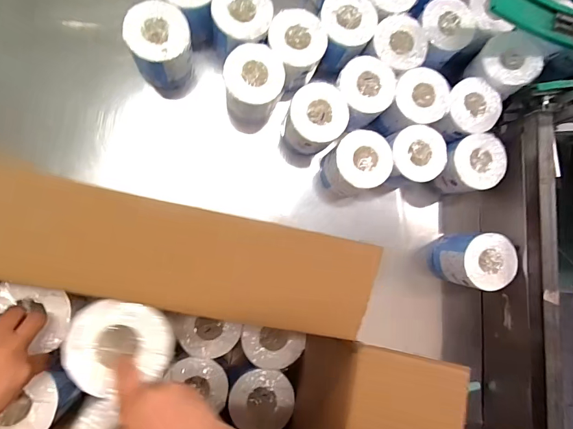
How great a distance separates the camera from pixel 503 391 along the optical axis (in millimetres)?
692

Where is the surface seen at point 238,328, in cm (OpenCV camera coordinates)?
(-7.3, 17.5, 56.7)

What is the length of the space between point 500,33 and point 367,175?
0.341 metres

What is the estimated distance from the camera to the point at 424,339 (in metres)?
0.848

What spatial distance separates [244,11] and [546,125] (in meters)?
0.534

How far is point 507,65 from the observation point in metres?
0.654

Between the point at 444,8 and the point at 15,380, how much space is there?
0.811 m

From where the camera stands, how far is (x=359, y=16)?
63.9 cm

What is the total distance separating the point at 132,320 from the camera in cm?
37.8

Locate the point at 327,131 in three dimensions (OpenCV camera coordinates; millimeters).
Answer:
(68, -137, 614)

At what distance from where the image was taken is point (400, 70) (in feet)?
2.124

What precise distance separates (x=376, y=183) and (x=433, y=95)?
0.184 m

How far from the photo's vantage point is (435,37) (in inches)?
26.00

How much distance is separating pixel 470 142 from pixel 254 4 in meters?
0.435

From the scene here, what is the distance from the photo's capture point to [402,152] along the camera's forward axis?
0.633 metres

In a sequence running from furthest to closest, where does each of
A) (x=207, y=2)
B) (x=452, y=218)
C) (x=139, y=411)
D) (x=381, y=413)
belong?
(x=452, y=218), (x=207, y=2), (x=381, y=413), (x=139, y=411)

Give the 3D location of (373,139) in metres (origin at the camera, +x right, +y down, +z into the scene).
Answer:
(0.146, -0.126, 0.627)

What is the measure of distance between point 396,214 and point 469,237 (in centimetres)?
13.7

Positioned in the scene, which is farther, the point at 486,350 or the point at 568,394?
the point at 568,394

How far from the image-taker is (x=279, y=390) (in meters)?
0.559

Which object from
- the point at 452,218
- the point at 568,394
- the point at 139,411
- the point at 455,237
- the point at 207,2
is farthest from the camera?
the point at 568,394

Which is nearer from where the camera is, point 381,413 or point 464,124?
point 381,413

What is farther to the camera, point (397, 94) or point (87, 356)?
point (397, 94)
